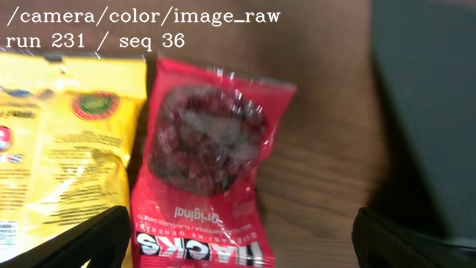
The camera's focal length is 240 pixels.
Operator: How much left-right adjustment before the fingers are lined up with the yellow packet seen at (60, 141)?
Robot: left by 11 cm
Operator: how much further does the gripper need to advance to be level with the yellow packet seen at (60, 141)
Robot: about 6 cm
